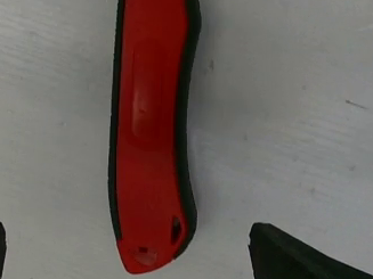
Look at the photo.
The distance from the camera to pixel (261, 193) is 9 in.
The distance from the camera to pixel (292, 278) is 4 in.
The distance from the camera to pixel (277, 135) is 8 in.
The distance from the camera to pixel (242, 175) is 8 in.
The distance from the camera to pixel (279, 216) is 9 in.
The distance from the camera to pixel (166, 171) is 8 in.
